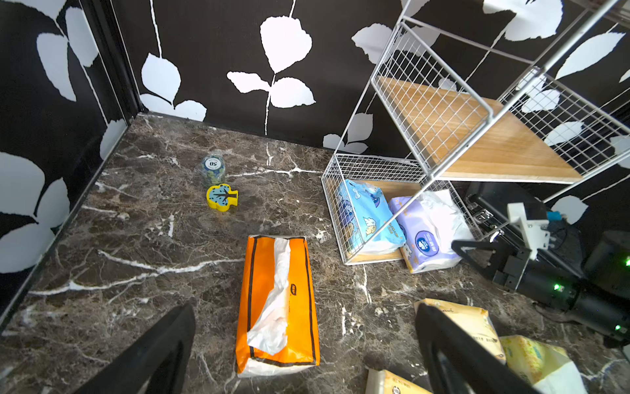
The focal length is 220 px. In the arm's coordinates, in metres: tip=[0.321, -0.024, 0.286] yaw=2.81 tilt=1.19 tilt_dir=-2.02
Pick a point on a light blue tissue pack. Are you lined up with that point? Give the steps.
Light blue tissue pack: pixel (366, 197)
Spot straight below the gripper: (255, 363)
Gap right in the image ≈ 0.174 m
Gap up in the image ≈ 0.248 m
Image right, in the arm's axes = (cos(yaw), sin(yaw)) = (cos(2.81), sin(2.81)) = (-0.946, 0.326)
Image up, in the arm's axes = (-sin(yaw), cos(yaw)) = (-0.326, -0.946)
Move = gap right × image right + gap up × image up = 0.174 × (-0.946, 0.326) + 0.248 × (-0.326, -0.946) = (-0.245, -0.178) m
Target = tip + move = (0.321, -0.024) + (-0.245, -0.178) = (0.076, -0.202) m
Length of the move = √((-0.245)² + (-0.178)²) = 0.303 m
Lined up (within 0.02 m)? 0.303 ≥ 0.02, so no
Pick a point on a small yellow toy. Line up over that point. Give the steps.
Small yellow toy: pixel (221, 197)
Spot straight below the gripper: (255, 363)
Gap right in the image ≈ -0.092 m
Gap up in the image ≈ 0.233 m
Image right, in the arm's axes = (cos(yaw), sin(yaw)) = (cos(2.81), sin(2.81)) = (-0.946, 0.326)
Image up, in the arm's axes = (-sin(yaw), cos(yaw)) = (-0.326, -0.946)
Move = gap right × image right + gap up × image up = -0.092 × (-0.946, 0.326) + 0.233 × (-0.326, -0.946) = (0.011, -0.250) m
Target = tip + move = (0.321, -0.024) + (0.011, -0.250) = (0.332, -0.274) m
Length of the move = √(0.011² + (-0.250)²) = 0.250 m
Lined up before the move (within 0.02 m)? 0.250 ≥ 0.02, so no
